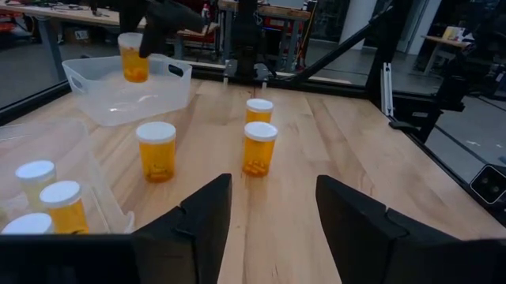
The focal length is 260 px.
The planar move that aligns the end effector with the small medicine bottle near (60, 196) is 167mm left and 53mm down.
Seen from the wrist camera, the white cap near (261, 131) is offset from the fingertips by 3mm left.
Moving straight along its axis, the tool tip reaches the level of the white cap near (261, 131) after 224mm.
